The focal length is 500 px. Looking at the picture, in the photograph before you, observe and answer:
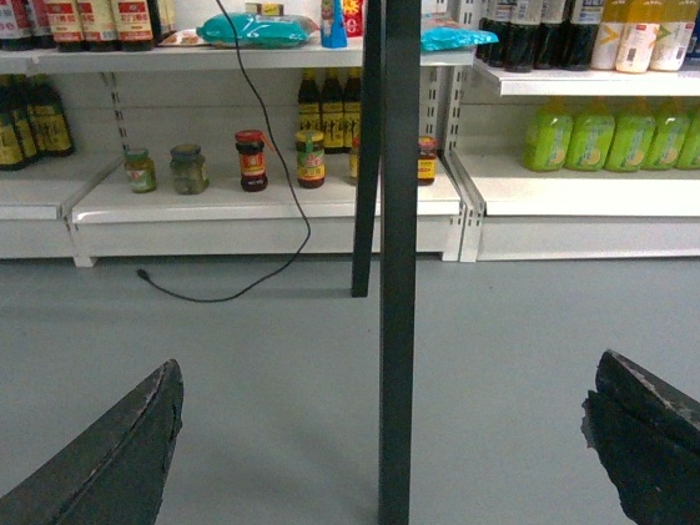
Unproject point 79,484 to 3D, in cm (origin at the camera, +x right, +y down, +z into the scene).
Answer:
(-3.7, 3.0, 6.6)

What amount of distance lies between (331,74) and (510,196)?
59.5 centimetres

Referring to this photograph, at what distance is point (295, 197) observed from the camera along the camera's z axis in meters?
1.15

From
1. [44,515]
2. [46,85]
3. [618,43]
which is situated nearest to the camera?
[44,515]

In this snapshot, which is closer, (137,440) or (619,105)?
(137,440)

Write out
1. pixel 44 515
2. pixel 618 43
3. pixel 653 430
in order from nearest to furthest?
1. pixel 44 515
2. pixel 653 430
3. pixel 618 43

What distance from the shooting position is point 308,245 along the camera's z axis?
1222 mm

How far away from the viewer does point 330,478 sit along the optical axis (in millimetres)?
727

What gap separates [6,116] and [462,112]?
123.4cm

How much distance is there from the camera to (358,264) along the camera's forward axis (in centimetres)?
106.5

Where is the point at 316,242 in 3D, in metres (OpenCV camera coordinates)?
(-0.085, -0.049, 1.218)

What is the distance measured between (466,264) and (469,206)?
15.5 centimetres

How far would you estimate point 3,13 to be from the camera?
41.36 inches

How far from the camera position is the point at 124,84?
4.489 ft

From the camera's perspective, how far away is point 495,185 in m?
1.24

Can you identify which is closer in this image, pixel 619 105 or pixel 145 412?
pixel 145 412

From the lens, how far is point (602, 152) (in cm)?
129.9

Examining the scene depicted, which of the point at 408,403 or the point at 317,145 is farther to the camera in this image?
the point at 317,145

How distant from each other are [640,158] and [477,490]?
3.366ft

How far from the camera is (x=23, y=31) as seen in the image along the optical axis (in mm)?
1083

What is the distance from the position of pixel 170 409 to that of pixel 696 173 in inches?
62.09

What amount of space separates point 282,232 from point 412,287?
68.8 cm

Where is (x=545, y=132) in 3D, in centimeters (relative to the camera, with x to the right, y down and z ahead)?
(49.7, -33.1, 126.6)
